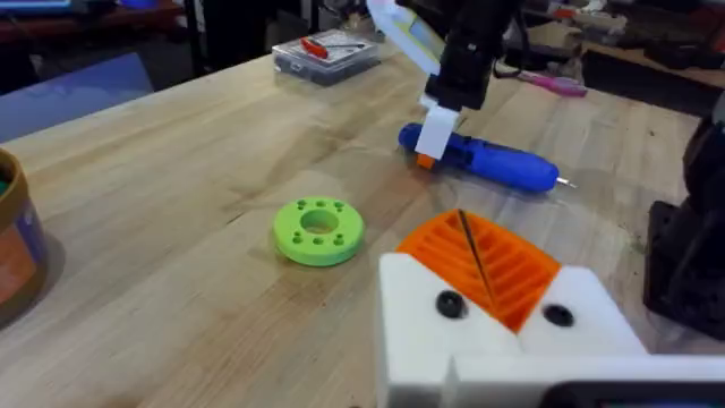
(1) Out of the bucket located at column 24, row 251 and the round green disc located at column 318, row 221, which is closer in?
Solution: The closer one is the bucket.
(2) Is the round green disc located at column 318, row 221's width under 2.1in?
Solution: No.
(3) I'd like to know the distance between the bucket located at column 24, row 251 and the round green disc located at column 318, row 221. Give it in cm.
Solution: Around 24.0cm.
